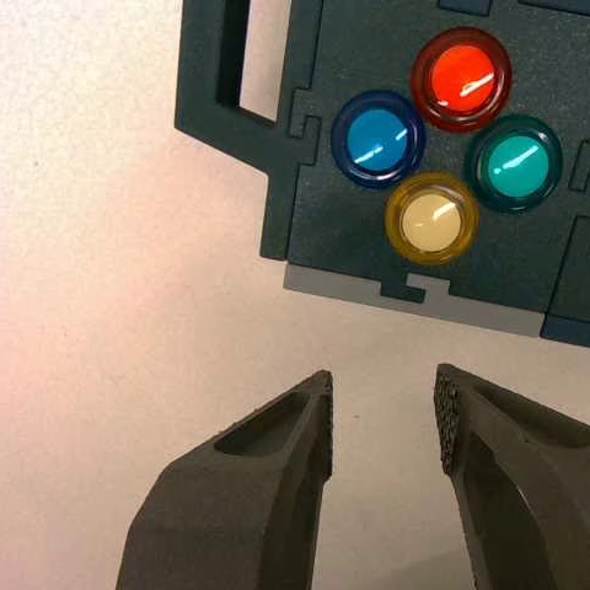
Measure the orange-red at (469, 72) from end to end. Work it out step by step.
Actual size ~ 3.2 cm
Opposite edges: (424, 118), (499, 42)
Size in the image = sqrt((499 - 424)**2 + (118 - 42)**2) = 107 px
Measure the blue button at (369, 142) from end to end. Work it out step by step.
Actual size ~ 3.1 cm
Opposite edges: (335, 164), (415, 114)
Size in the image = sqrt((415 - 335)**2 + (164 - 114)**2) = 94 px
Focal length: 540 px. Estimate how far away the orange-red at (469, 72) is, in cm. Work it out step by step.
Depth = focal length * actual size / size in the image = 540 * 3.2 / 107 = 16.1 cm
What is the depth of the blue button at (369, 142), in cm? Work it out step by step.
Depth = focal length * actual size / size in the image = 540 * 3.1 / 94 = 17.8 cm
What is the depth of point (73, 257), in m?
0.30
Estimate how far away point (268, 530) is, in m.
0.07
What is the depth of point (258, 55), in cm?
25.8
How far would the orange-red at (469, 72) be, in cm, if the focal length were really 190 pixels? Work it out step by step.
Depth = focal length * actual size / size in the image = 190 * 3.2 / 107 = 5.7 cm
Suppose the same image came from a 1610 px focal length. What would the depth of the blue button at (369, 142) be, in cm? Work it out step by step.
Depth = focal length * actual size / size in the image = 1610 * 3.1 / 94 = 53.1 cm
